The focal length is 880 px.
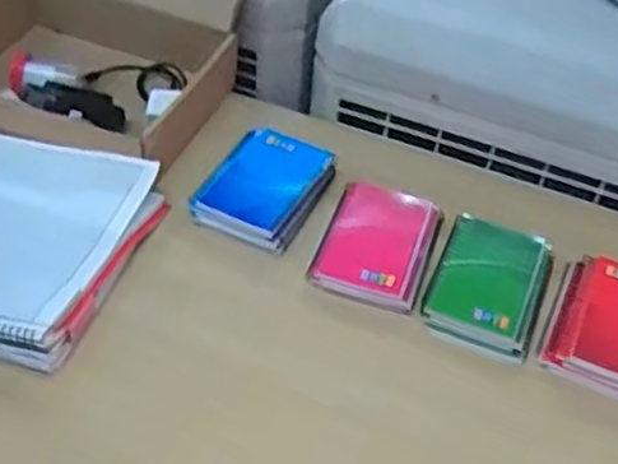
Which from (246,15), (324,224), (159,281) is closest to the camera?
(159,281)

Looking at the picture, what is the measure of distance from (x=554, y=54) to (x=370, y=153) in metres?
0.225

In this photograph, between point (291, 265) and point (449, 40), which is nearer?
point (291, 265)

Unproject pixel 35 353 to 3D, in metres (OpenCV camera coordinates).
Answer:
(-0.220, 0.098, 0.706)

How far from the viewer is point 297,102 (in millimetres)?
1071

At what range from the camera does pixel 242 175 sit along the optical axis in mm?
871

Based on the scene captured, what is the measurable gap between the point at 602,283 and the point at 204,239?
0.368 metres

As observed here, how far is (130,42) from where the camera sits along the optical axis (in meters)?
1.051

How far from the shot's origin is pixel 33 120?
862mm

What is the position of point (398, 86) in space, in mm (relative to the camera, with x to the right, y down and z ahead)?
(96, -157, 942)

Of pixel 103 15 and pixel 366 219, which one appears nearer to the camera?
pixel 366 219

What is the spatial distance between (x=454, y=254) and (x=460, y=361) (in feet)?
0.368

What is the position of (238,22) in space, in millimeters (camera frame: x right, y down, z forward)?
(-81, -243, 1017)

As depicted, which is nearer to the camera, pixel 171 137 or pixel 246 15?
pixel 171 137

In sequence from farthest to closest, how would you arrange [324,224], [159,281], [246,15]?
[246,15], [324,224], [159,281]

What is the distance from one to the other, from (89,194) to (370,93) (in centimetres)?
33.0

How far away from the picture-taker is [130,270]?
0.800 meters

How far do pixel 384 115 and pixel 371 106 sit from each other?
20 mm

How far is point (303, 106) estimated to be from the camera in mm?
1072

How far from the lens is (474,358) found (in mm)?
762

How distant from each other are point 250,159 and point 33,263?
0.238 meters

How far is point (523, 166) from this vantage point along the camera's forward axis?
96.0 cm

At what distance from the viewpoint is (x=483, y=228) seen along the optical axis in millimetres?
858
